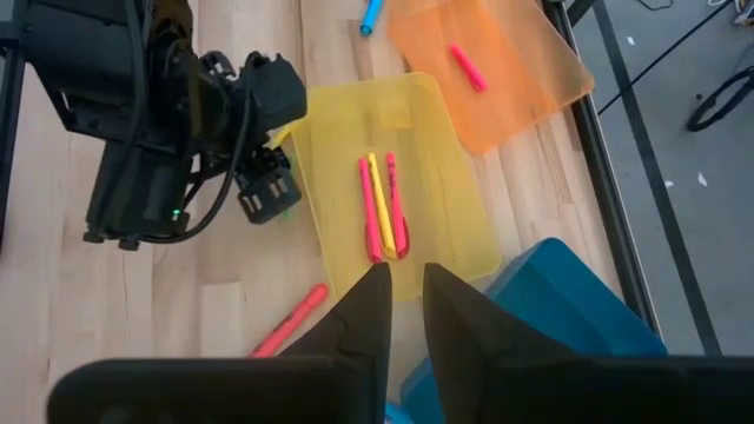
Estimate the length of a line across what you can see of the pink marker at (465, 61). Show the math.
Real size ≈ 8.3 cm
Edges: (453, 43), (483, 90)
Size in the image = √((483 − 453)² + (90 − 43)²) = 56 px
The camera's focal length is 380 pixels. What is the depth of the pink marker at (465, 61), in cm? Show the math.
Depth = focal length × real size ÷ size in the image = 380 × 8.3 ÷ 56 = 56.3 cm
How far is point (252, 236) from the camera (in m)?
0.446
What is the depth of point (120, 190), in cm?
24.5
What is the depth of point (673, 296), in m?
1.479
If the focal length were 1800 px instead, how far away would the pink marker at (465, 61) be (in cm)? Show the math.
Depth = focal length × real size ÷ size in the image = 1800 × 8.3 ÷ 56 = 266.8 cm
